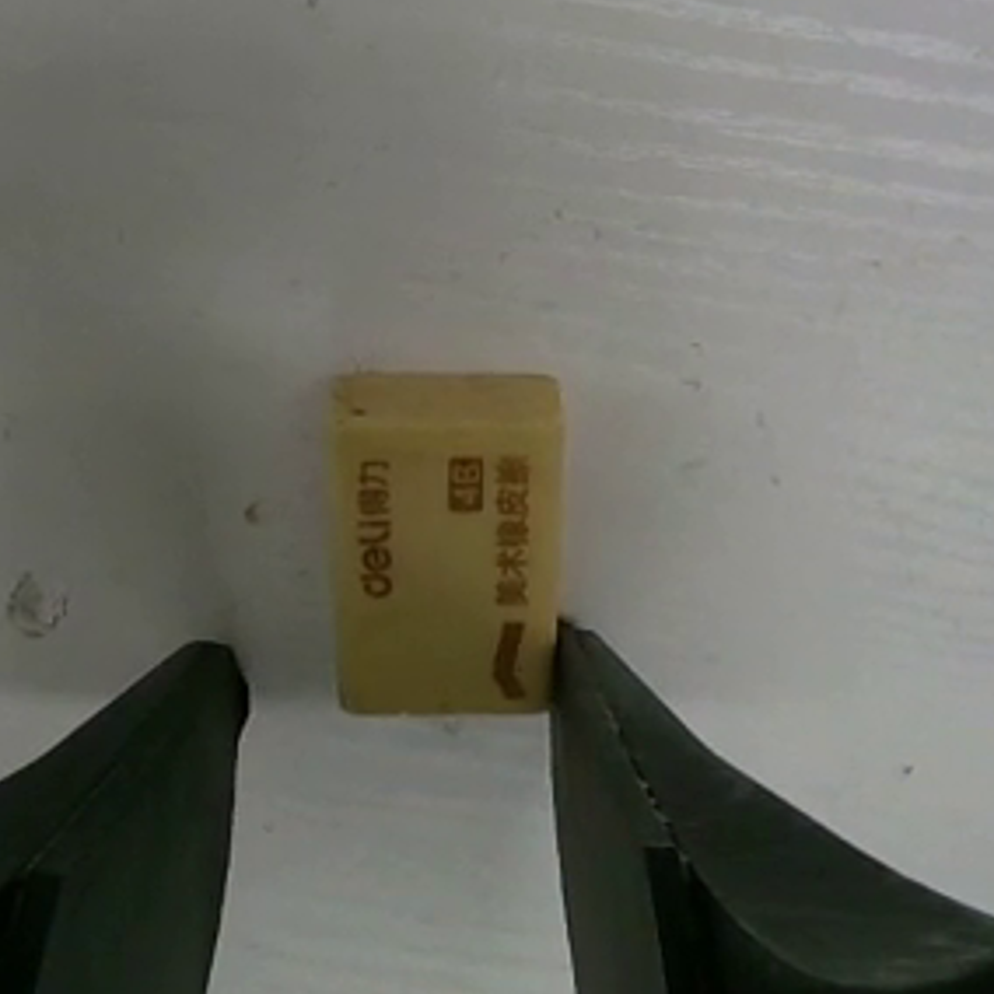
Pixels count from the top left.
1. What's your best estimate of how long the tan eraser is?
~36 mm
2. Does the tan eraser measure less than 50 mm from side to side? True or false?
True
